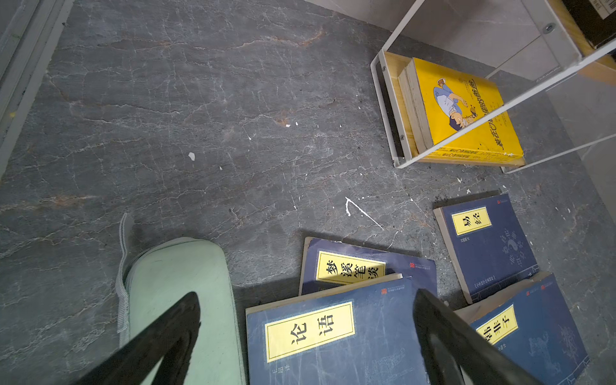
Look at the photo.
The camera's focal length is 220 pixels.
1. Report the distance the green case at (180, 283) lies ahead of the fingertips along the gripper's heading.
Looks like 0.063 metres.
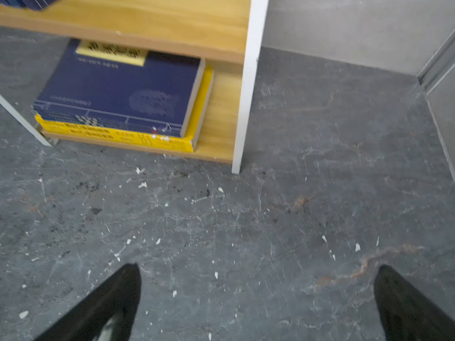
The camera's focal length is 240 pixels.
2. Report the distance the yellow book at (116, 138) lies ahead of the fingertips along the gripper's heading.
Looks like 0.234 metres.
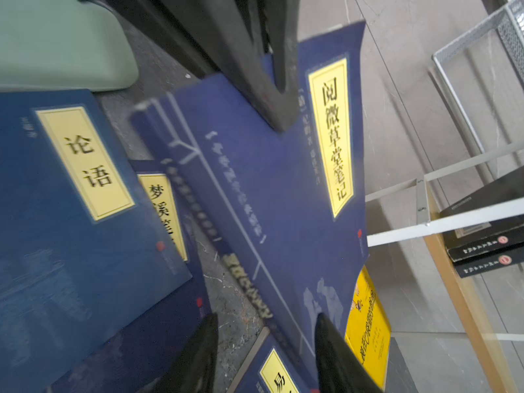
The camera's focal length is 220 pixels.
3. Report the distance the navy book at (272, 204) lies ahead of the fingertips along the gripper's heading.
Looks like 0.031 metres.
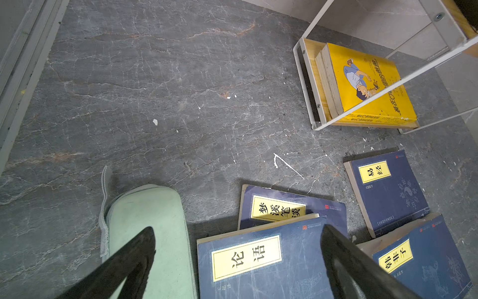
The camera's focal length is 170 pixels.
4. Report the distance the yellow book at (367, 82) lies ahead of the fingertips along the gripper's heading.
Looks like 0.299 metres.
